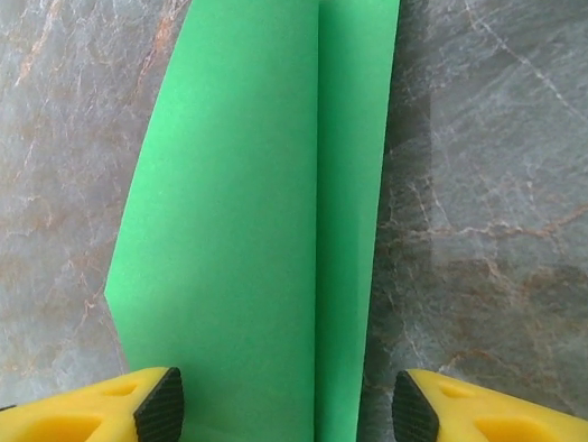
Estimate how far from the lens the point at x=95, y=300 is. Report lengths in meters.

around 0.231 m

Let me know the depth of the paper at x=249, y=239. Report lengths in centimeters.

around 10.0 cm

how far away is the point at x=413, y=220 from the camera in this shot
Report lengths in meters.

around 0.106 m

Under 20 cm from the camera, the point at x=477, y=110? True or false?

true

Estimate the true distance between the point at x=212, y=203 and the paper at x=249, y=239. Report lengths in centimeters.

around 1.2 cm

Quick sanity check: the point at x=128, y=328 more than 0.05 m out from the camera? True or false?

true

